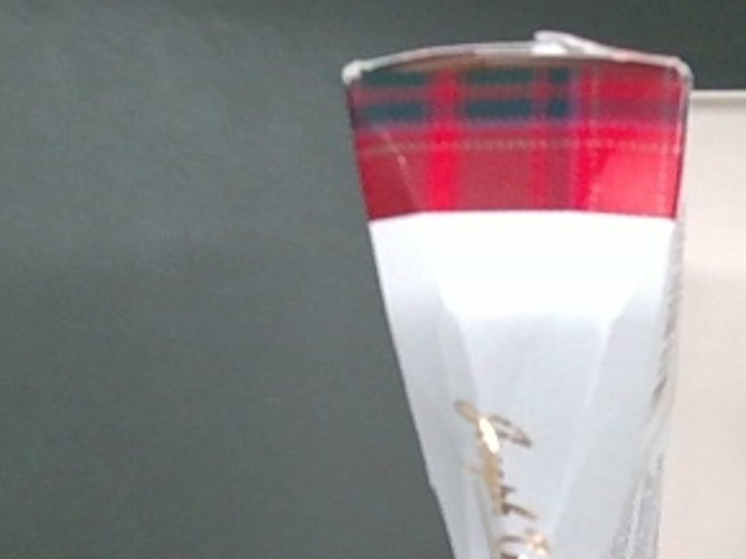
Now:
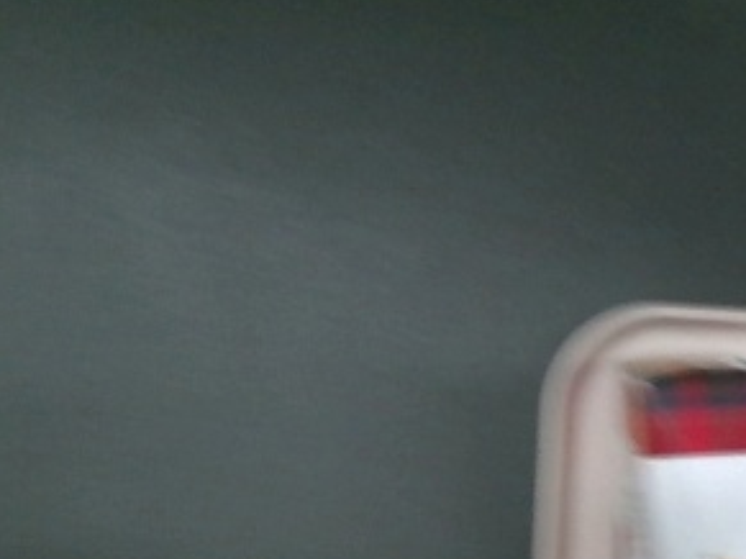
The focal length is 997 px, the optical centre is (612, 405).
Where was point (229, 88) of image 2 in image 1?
out of view
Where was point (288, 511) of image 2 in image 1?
[284, 272]
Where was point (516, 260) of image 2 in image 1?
hidden
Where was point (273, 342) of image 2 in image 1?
[256, 141]
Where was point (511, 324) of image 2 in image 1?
hidden
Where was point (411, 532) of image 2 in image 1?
hidden
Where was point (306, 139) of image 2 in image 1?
out of view
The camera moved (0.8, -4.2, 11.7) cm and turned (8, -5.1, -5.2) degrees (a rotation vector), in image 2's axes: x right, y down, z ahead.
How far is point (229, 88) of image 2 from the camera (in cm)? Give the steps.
In image 1: out of view, so can't triangulate
Estimated depth ≈ 32.4 cm
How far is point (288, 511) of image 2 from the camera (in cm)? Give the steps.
In image 1: (284, 272)
Lens distortion: small
Corrected for the turn = (284, 272) rotated by (-8, 5.1, 5.2) degrees = (389, 389)
Parallax in y = 389 − 511 = -122 px
Pixels from centre = 389 − 405 = -16 px
Depth = (focal length × move down − pixels from centre × move ahead) / parallax = (997 × (-4.2) − (-16) × 11.7) / (-122) = (-4187.4 − (-187.2)) / (-122) = -4000.2 / (-122) = 32.8 cm
